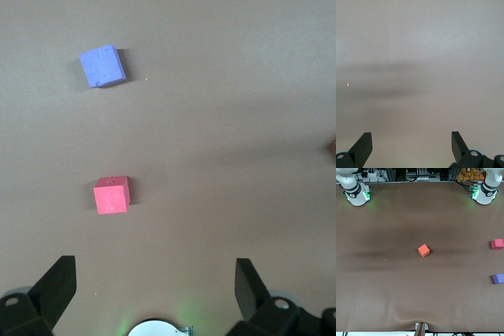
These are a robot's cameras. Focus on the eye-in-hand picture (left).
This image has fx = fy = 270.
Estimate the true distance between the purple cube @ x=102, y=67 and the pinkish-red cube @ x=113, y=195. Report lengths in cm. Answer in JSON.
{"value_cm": 24.2}
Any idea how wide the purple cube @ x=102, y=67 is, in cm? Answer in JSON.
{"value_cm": 6.8}
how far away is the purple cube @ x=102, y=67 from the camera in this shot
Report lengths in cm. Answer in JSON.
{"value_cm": 47.5}
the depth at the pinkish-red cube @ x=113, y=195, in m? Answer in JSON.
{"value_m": 0.544}
